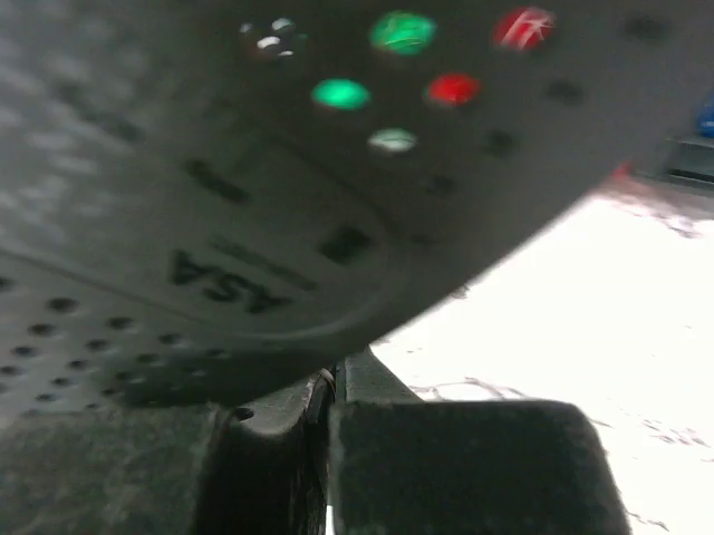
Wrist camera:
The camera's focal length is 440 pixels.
In camera coordinates, the surface at (694, 137) has a depth of 210 mm.
The depth at the surface at (441, 351) is 287 mm.
Comparing the surface at (590, 215) with the surface at (650, 438), the nearer to the camera is the surface at (650, 438).
The z-distance from the camera to the surface at (590, 402) is 242 mm.
Judging by eye, the surface at (561, 283) is 264 mm from the camera.
The range from the camera to the surface at (618, 236) is 256 mm.
In the real scene, the surface at (650, 438) and the surface at (694, 137) are separated by 154 mm, point to point.
